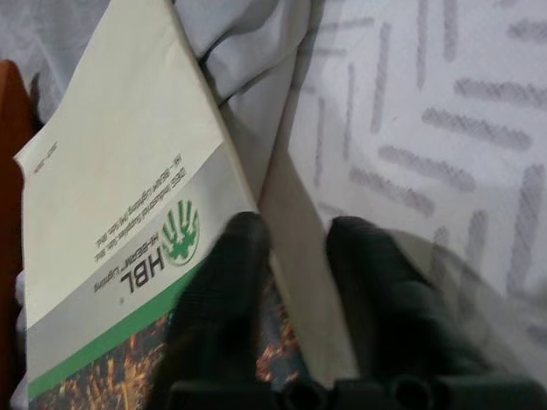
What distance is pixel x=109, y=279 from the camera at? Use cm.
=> 17.8 cm
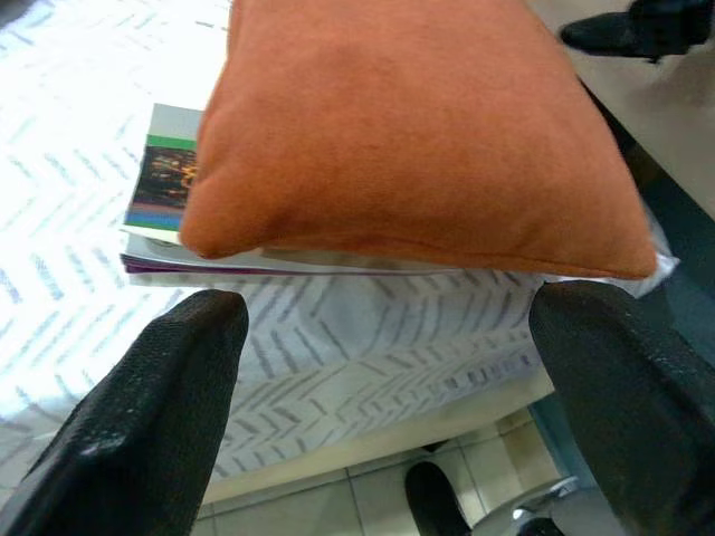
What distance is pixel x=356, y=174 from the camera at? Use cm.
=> 18.1 cm
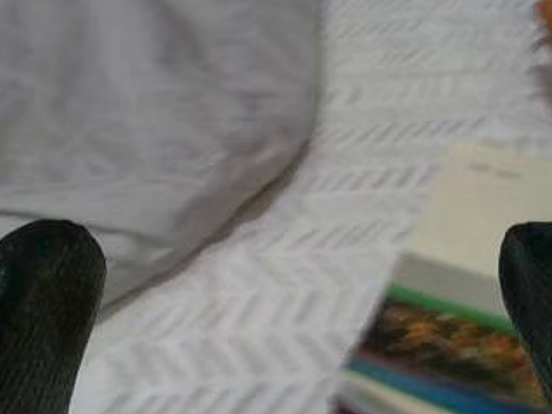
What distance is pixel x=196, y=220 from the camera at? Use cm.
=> 49.4 cm
